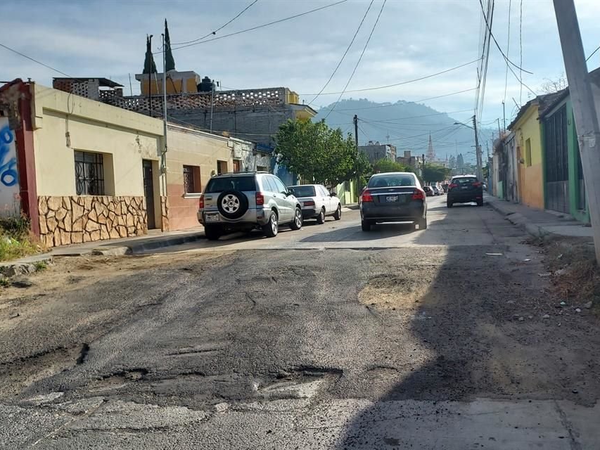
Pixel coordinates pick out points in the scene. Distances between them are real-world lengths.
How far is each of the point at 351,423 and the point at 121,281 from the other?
556 cm

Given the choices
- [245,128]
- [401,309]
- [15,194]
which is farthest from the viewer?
[245,128]

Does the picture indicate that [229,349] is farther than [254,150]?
No

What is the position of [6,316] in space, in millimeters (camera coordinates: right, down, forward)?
(-3323, 1040, 6454)

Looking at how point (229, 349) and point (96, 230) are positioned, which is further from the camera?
point (96, 230)

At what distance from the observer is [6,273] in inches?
345

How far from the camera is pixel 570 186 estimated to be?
15.1 m

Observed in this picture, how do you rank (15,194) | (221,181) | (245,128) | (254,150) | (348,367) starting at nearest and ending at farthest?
(348,367), (15,194), (221,181), (254,150), (245,128)

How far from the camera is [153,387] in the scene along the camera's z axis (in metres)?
4.06

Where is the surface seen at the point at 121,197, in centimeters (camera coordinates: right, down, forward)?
(-485, -74, 1539)

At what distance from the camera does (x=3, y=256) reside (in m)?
10.1

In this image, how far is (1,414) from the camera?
12.1 feet

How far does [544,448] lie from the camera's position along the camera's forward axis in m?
2.94

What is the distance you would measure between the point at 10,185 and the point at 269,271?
7097 millimetres

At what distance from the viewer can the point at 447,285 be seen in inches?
270

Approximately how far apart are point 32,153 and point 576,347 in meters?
11.3

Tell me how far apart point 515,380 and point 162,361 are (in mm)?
2713

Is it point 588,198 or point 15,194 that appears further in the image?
point 15,194

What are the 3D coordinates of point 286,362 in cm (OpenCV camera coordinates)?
(-10, 108, 442)

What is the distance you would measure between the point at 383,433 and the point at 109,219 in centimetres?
1293

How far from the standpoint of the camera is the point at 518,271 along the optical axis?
7562 mm

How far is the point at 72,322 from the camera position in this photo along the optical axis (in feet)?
19.6

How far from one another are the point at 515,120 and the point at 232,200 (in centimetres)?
1743
